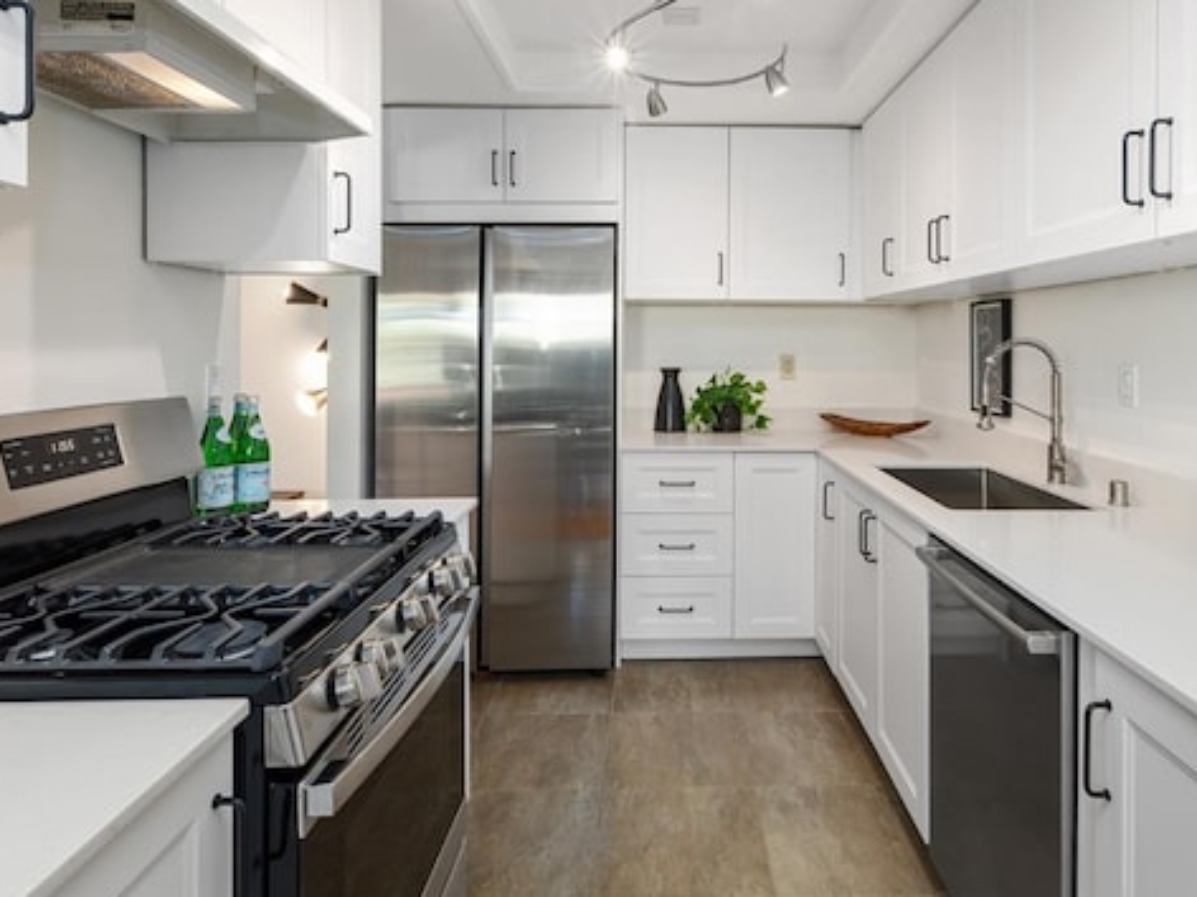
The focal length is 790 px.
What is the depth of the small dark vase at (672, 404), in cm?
358.0
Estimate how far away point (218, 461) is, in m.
1.816
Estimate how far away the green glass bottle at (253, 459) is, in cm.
188.6
